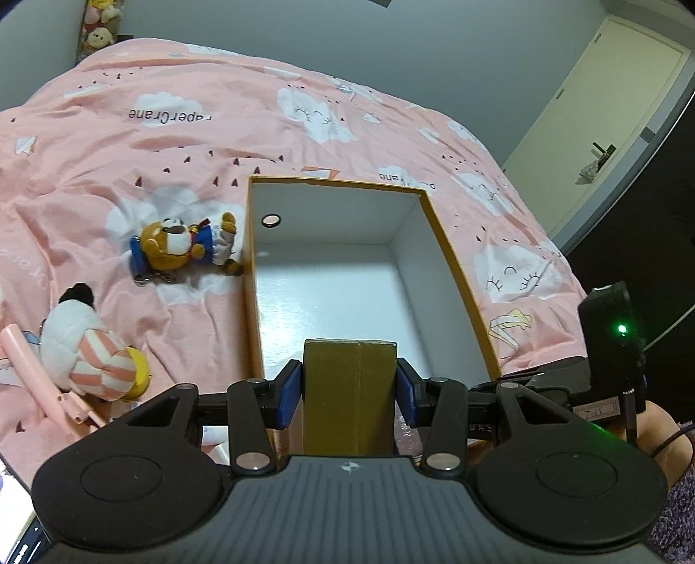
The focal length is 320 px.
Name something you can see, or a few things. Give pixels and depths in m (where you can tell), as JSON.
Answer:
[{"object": "small brown cardboard box", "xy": [350, 391], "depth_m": 0.127}, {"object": "door", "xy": [608, 109]}]

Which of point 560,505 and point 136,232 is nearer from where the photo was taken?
point 560,505

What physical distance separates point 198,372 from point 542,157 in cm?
269.8

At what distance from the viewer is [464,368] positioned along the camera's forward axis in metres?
0.34

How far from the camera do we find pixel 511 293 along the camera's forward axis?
21.28 inches

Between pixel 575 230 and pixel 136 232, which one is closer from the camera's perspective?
pixel 136 232

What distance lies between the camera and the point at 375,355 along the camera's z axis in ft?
0.42

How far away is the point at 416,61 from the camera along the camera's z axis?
68.60 inches

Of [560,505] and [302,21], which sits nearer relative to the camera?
[560,505]

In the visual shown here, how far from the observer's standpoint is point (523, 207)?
1.01 m

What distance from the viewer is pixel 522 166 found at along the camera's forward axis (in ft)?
7.50

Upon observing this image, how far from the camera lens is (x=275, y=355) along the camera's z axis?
13.54 inches

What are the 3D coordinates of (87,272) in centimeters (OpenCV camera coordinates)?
(-29.0, -1.7, 27.4)

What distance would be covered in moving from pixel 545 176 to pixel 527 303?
223.5 cm

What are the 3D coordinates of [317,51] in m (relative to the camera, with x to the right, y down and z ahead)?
(-0.192, -1.472, 1.622)

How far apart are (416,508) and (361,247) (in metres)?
0.43

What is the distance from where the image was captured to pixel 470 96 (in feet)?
6.44

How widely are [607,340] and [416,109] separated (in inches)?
56.13
